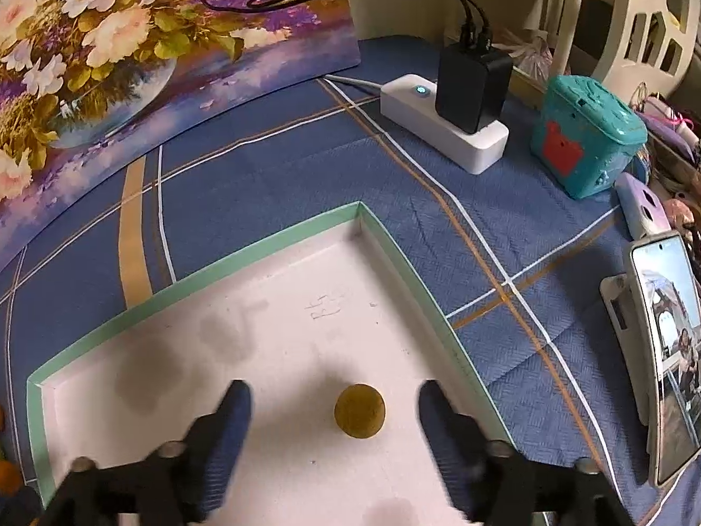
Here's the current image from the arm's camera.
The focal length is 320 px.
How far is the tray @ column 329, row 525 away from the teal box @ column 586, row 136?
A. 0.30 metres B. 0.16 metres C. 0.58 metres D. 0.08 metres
A
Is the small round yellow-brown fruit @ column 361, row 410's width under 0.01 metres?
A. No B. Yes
A
